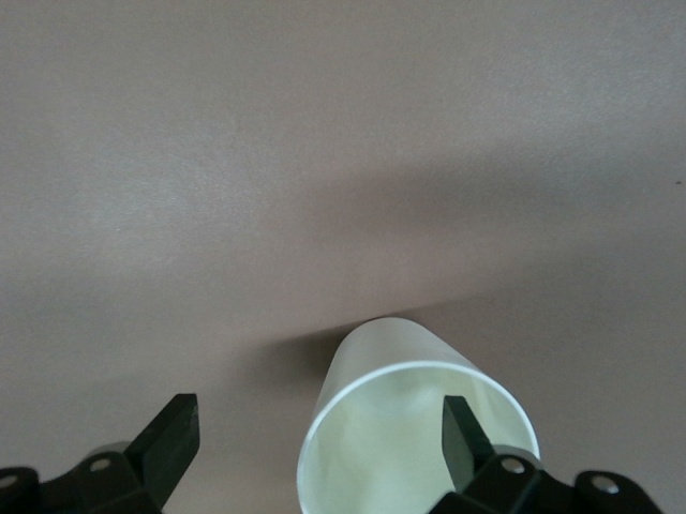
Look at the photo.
The range from the camera to pixel (163,318) is 207 mm.
Between pixel (363,488) and pixel (56,303), the object deeper in the scene is pixel (56,303).
The range from the camera to pixel (267,267) is 203 mm.
Between pixel (286,46) and pixel (593,463), the object deeper in the scene is pixel (593,463).
Pixel (430,205) appears at a camera distance of 200 mm.
